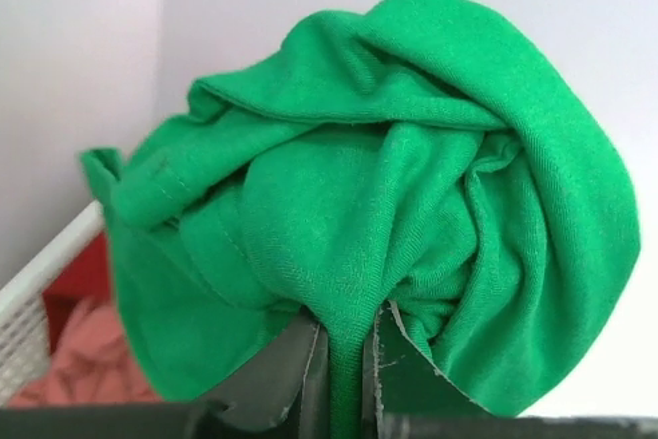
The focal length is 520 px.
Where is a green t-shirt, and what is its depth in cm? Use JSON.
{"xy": [400, 182], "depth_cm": 12.1}
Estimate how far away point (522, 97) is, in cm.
12.4
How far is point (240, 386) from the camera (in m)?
0.080
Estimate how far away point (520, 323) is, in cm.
13.5
